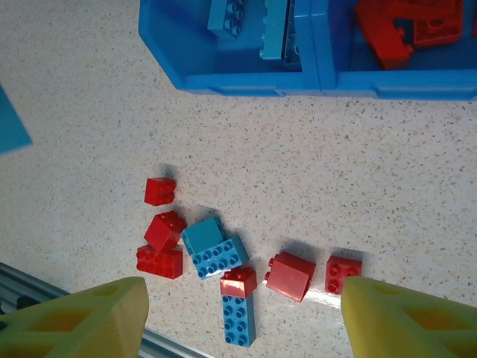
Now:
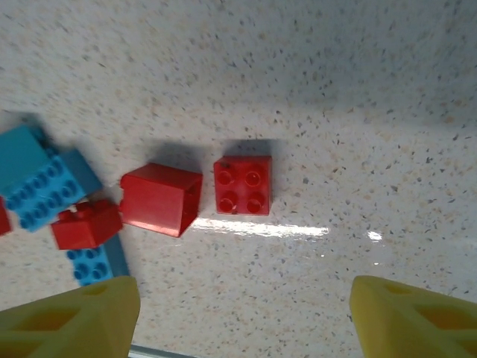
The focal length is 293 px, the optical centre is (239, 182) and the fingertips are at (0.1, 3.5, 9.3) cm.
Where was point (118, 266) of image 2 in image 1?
[250, 312]
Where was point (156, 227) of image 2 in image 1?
[287, 293]
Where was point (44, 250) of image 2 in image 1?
[199, 291]
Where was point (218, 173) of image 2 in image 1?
[329, 268]
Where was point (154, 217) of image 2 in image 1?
[287, 287]
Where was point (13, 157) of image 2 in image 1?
[206, 235]
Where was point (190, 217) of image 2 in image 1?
[306, 290]
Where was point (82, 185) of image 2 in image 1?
[240, 258]
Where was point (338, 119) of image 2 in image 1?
[408, 247]
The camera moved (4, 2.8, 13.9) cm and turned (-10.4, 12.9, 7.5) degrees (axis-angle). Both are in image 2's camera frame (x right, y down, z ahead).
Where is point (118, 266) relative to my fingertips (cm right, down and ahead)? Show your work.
Same point in image 1: (250, 312)
Lens distortion: small
Corrected for the turn = (250, 312) rotated by (10.4, -12.9, -7.5) degrees = (198, 255)
Shift in x = 198 - 118 = 80 px
Pixels from centre = 198 - 239 = -41 px
Depth = (focal length * move right - pixels from centre * move ahead) / shift = (293 * 4 - (-41) * 13.9) / 80 = (1172 - (-569.9)) / 80 = 1741.9 / 80 = 21.8 cm
Right of the camera: about -9.1 cm
Down from the camera: about 6.4 cm
From the fingertips = (right, down, depth) - fingertips = (-9.1, 6.4, 21.8) - (0.1, 3.5, 9.3) = (-9.2, 2.9, 12.5) cm
Would closing now pinch that exact spot? no
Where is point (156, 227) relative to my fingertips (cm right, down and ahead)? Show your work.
Same point in image 1: (287, 293)
Lens distortion: small
Corrected for the turn = (287, 293) rotated by (10.4, -12.9, -7.5) degrees = (230, 232)
Shift in x = 230 - 156 = 74 px
Pixels from centre = 230 - 239 = -9 px
Depth = (focal length * move right - pixels from centre * move ahead) / shift = (293 * 4 - (-9) * 13.9) / 74 = (1172 - (-125.1)) / 74 = 1297.1 / 74 = 17.5 cm
Right of the camera = (x - centre x) * depth / focal length = (156 - 239) * 17.5 / 293 = -5.0 cm
Down from the camera = (y - centre y) * depth / focal length = (227 - 182) * 17.5 / 293 = 2.7 cm
From the fingertips = (right, down, depth) - fingertips = (-5.0, 2.7, 17.5) - (0.1, 3.5, 9.3) = (-5.1, -0.8, 8.2) cm
Would closing now pinch that exact spot? no
